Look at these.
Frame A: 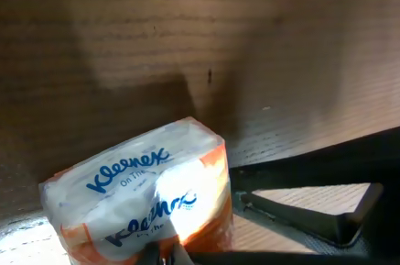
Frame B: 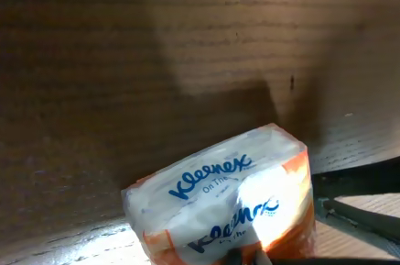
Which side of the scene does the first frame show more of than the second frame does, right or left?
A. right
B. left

A. right

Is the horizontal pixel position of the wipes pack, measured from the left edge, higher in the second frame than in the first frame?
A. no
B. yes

B. yes

